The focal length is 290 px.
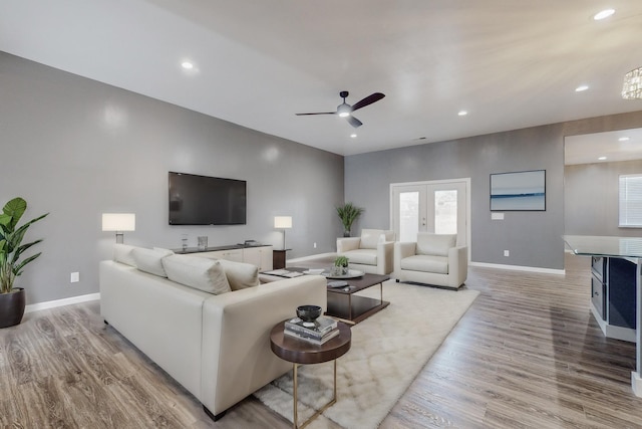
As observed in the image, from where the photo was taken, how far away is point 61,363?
87.2 inches

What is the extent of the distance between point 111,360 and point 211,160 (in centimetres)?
365

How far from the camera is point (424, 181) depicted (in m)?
7.11

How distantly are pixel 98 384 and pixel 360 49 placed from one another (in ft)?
11.8

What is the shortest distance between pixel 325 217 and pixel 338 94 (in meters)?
4.07

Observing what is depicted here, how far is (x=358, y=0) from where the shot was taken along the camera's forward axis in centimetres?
233

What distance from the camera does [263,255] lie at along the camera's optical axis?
5469mm

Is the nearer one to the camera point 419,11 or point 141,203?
point 419,11

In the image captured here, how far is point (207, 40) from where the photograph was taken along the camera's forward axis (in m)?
2.88

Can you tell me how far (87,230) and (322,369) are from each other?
3.61m

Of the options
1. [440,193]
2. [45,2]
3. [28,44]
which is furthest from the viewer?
[440,193]

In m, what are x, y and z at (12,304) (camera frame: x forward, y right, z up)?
(2.92, -3.12, -0.91)

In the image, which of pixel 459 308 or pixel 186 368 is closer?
pixel 186 368

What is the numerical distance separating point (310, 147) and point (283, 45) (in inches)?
174

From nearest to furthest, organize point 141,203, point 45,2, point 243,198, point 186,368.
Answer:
1. point 186,368
2. point 45,2
3. point 141,203
4. point 243,198

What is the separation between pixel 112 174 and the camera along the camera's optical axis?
3.99 metres

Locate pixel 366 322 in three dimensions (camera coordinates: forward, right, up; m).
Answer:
(3.04, 0.48, -1.13)

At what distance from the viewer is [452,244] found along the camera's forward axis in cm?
468

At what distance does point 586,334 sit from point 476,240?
3.84m

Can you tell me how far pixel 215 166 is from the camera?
5.27m

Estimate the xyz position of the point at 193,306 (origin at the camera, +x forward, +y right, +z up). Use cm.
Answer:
(169, -75, -54)

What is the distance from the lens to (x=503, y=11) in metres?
2.45
